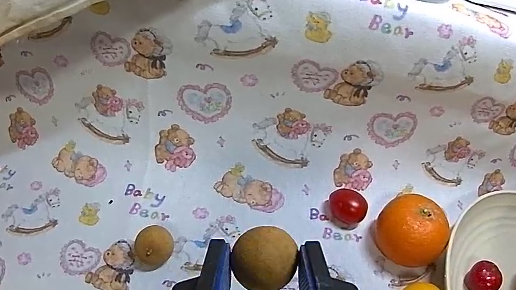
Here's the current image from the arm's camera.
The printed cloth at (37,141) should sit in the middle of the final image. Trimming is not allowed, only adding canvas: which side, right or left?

left

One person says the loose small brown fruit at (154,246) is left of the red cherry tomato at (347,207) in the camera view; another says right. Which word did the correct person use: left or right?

left

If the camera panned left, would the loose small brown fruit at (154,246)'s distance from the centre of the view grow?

no

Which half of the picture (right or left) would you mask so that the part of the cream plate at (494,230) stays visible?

left

